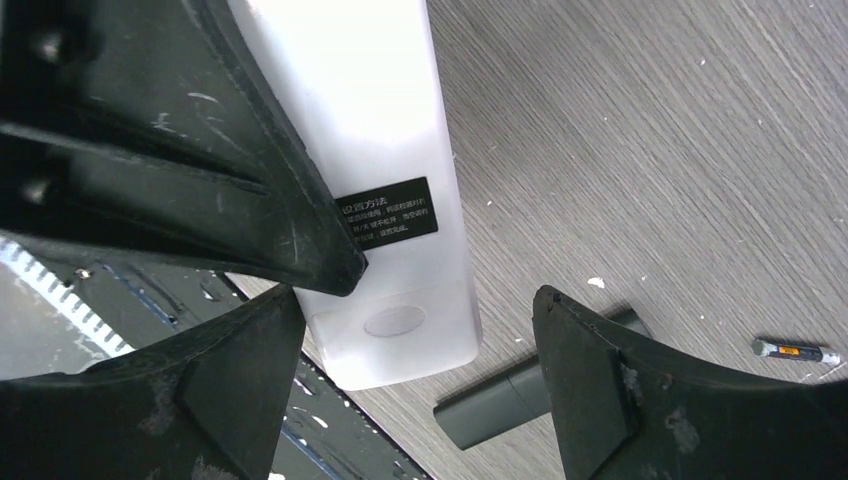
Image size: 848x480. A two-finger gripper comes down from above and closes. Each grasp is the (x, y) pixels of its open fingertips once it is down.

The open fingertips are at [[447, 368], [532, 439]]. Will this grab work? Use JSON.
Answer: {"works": true}

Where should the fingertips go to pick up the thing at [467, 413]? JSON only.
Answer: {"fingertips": [[470, 373], [516, 432]]}

